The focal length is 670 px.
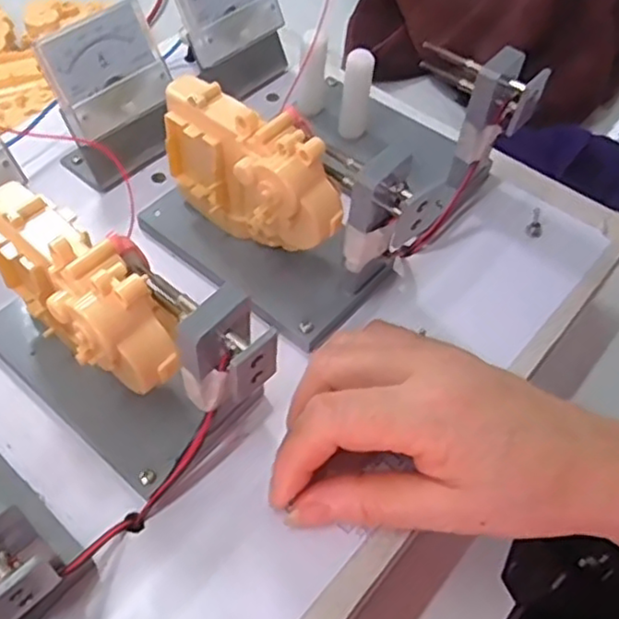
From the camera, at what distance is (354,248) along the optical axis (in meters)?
0.307

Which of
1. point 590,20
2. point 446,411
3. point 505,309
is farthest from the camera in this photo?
point 590,20

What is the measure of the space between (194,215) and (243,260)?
0.128 feet

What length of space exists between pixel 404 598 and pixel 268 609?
0.089 m

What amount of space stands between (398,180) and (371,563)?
155 mm

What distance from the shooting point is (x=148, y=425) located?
0.928ft

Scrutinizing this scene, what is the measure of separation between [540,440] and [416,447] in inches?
1.74

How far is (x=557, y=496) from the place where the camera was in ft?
0.817

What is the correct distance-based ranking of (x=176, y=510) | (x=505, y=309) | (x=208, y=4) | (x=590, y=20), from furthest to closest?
(x=590, y=20) → (x=208, y=4) → (x=505, y=309) → (x=176, y=510)

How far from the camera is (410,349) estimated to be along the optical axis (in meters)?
0.275

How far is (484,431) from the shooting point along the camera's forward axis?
24.2 centimetres

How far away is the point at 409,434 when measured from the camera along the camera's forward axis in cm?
24.4

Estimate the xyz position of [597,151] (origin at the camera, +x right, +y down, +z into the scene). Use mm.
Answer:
(189, -104, 454)

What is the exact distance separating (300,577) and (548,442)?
10.6 cm

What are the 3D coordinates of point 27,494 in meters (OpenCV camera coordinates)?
(-0.116, 0.076, 0.268)

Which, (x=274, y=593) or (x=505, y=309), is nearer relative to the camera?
(x=274, y=593)

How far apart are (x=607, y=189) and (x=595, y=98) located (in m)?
0.147

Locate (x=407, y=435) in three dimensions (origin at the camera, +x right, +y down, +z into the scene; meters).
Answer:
(0.035, 0.046, 0.245)

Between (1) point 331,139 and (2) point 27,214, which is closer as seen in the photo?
(2) point 27,214

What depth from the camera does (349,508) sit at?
10.20 inches

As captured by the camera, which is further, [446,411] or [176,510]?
[176,510]

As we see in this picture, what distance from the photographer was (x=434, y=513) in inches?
10.08

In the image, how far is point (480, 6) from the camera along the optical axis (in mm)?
533
